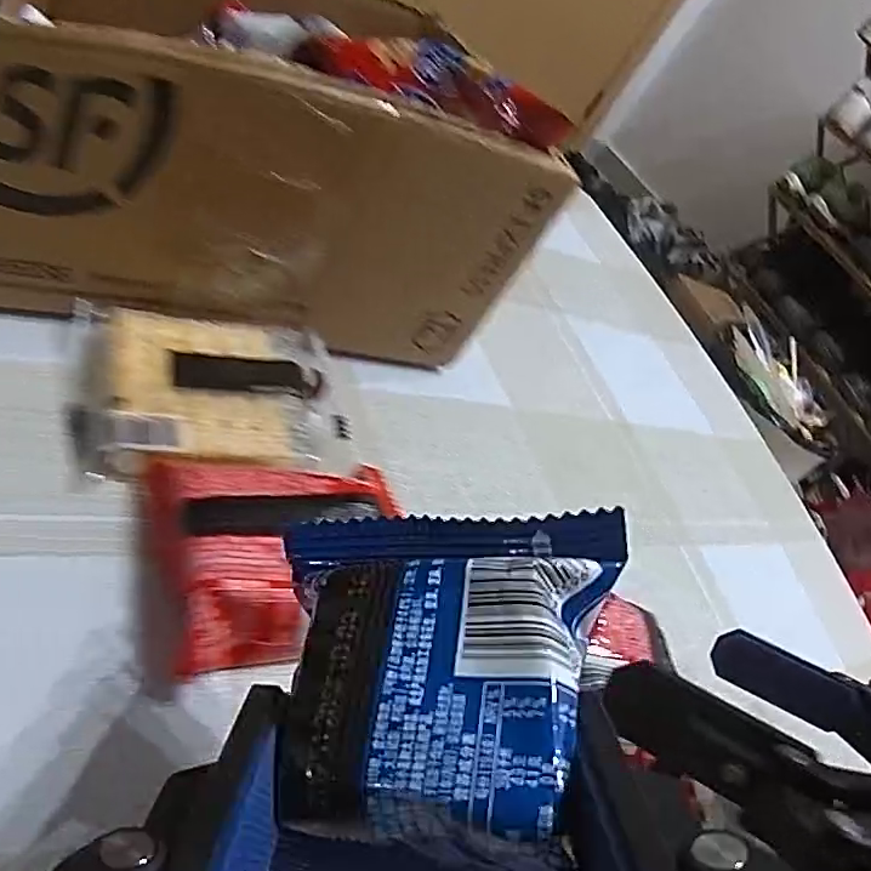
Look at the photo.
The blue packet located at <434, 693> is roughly 4.6 cm across.
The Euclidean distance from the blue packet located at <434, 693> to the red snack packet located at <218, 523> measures 10.6 cm.
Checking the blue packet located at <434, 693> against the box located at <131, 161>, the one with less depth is the blue packet.
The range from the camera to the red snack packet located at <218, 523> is 19.8 cm.
